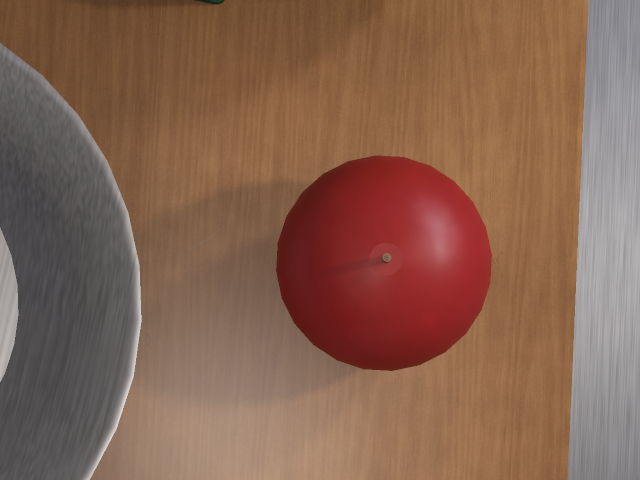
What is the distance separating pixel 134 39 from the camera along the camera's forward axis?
20.99 inches

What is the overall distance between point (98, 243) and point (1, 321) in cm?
4.5

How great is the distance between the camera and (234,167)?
53.0 cm

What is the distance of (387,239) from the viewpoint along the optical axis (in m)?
0.47

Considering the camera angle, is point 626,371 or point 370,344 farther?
point 626,371

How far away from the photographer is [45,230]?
520 millimetres

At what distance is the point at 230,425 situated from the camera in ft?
1.72

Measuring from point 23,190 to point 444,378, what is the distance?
0.15 m

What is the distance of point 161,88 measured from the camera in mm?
532

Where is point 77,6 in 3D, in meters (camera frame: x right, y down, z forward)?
(-0.081, -0.078, 0.534)

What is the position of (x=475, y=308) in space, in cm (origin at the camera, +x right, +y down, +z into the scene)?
(4.7, 2.1, 48.3)

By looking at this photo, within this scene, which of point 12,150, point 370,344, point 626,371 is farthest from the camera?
point 626,371

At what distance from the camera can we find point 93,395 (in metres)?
0.51

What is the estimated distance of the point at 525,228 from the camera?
0.53 m

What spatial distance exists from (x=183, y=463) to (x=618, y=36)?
1035 millimetres

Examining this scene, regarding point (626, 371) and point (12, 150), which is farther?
point (626, 371)

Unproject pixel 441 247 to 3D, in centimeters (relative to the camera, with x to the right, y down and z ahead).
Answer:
(3.6, 0.2, 46.9)

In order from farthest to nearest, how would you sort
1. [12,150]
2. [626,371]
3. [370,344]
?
1. [626,371]
2. [12,150]
3. [370,344]

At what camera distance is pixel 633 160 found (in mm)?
1467

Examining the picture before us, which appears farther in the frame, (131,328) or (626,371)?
(626,371)

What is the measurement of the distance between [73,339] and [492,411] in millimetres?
139

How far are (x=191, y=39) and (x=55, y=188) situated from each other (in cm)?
6.8

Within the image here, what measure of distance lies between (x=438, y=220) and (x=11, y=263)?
0.485 ft
